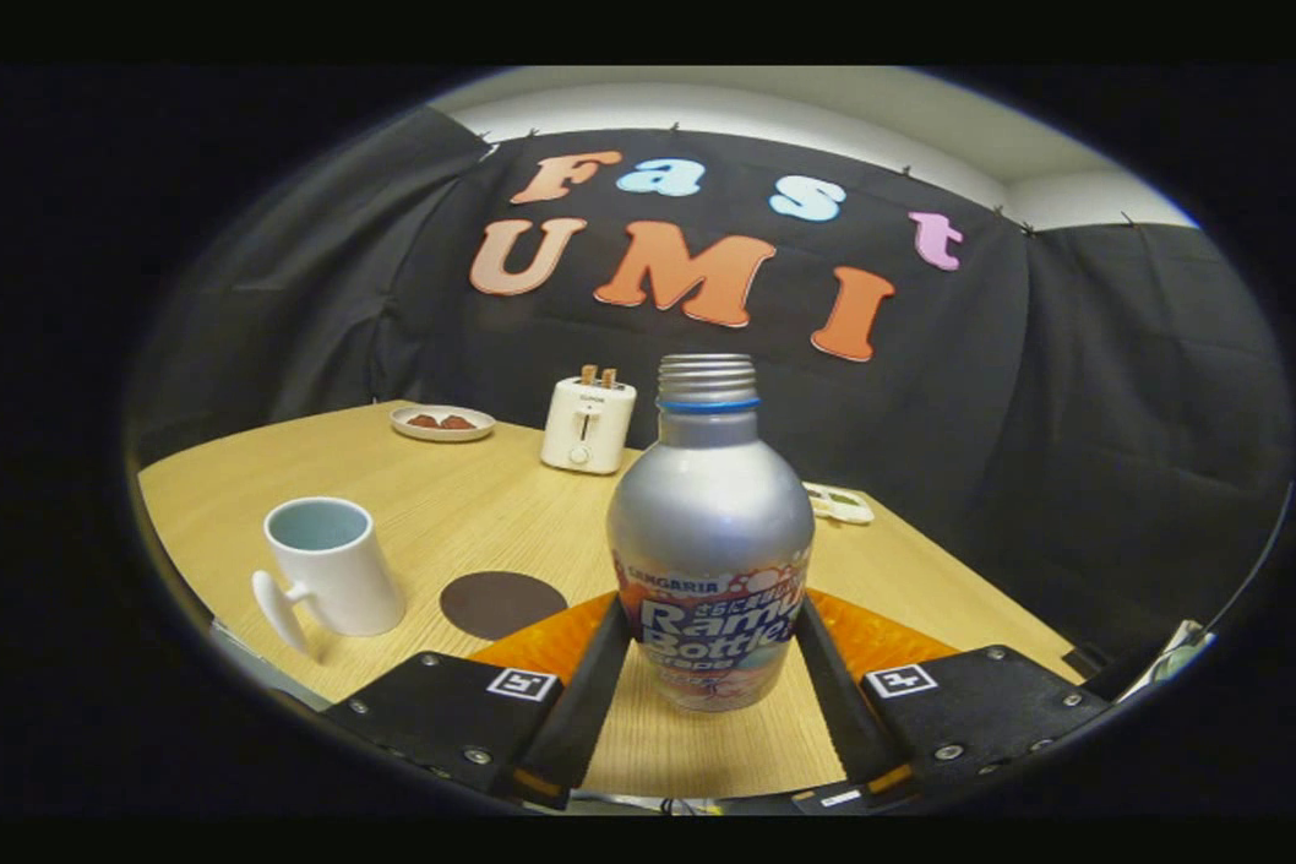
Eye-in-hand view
Teleop here, how wide is the uncapped aluminium bottle so I can set the jaws? 63 millimeters.
Camera distance of the uncapped aluminium bottle? 102 millimeters.
